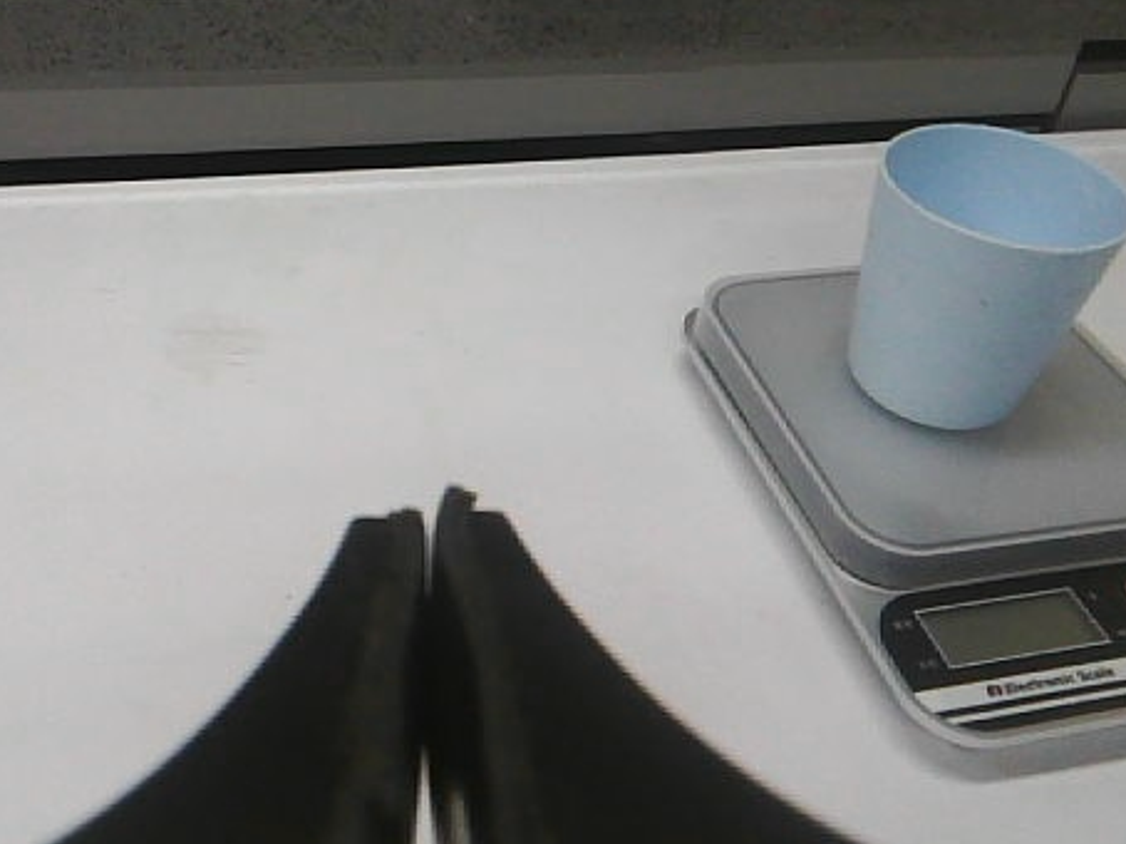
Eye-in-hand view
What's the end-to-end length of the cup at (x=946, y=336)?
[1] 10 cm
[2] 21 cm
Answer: 1
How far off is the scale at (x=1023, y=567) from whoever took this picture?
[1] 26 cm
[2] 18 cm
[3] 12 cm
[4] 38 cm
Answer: 4
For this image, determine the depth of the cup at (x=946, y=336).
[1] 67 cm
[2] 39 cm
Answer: 2
